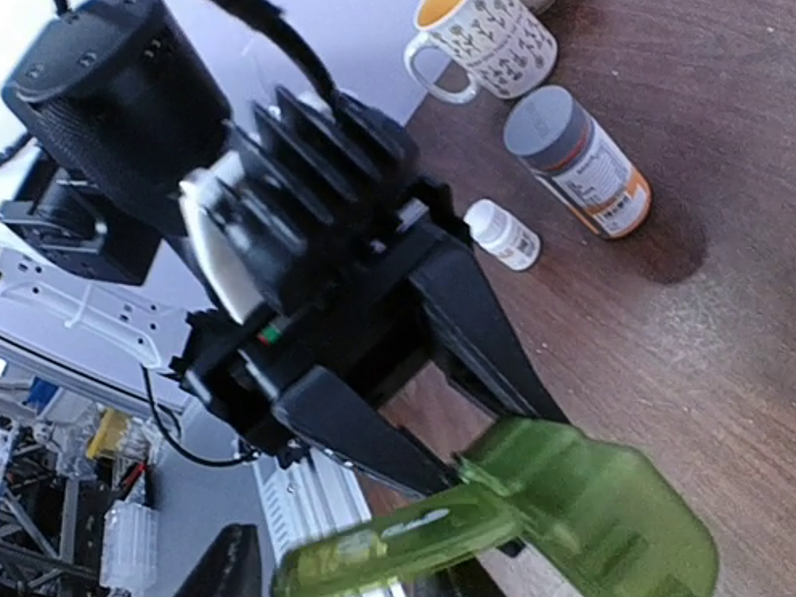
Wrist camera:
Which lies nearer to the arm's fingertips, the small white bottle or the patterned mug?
The small white bottle.

